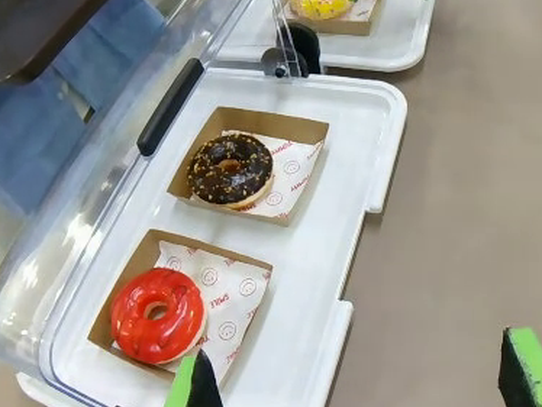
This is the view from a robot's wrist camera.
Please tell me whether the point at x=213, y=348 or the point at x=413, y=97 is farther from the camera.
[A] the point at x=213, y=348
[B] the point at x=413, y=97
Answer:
[B]
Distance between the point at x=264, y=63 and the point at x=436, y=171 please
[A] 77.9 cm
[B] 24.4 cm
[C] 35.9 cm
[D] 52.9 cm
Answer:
[B]
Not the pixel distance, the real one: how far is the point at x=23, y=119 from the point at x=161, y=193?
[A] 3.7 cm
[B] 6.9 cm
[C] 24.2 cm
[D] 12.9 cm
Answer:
[C]
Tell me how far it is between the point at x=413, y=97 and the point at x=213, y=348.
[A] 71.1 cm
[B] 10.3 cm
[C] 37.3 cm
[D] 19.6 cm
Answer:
[C]
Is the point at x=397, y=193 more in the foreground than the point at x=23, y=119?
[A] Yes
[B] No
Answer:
[A]
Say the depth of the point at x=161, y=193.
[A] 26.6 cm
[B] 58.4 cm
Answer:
[B]
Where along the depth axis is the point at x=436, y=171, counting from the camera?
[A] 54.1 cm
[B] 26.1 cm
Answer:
[A]
